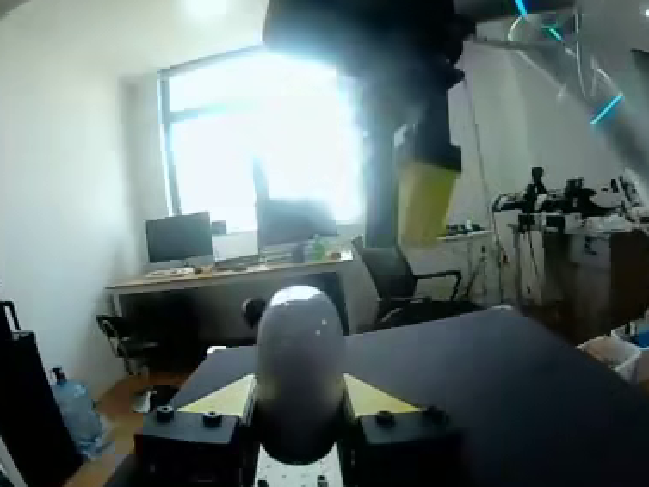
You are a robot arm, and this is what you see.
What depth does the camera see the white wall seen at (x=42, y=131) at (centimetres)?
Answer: 172.6
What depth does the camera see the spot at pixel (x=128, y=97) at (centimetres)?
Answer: 287.1
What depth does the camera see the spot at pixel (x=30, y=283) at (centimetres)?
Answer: 155.0
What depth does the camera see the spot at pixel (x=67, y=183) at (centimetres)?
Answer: 200.5
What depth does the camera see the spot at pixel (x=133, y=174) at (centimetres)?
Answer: 292.4
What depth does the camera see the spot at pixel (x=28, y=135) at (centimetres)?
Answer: 160.2
